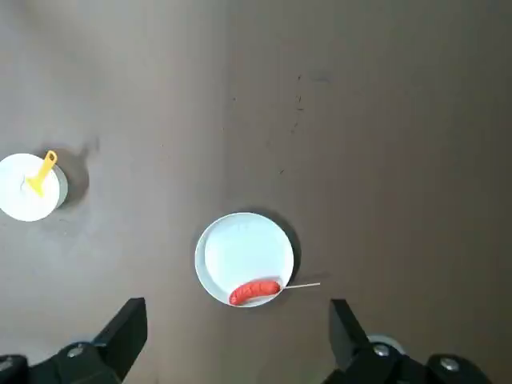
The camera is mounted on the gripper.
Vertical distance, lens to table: 57.3 cm
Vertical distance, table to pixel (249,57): 0.0 cm
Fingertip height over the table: 42.6 cm
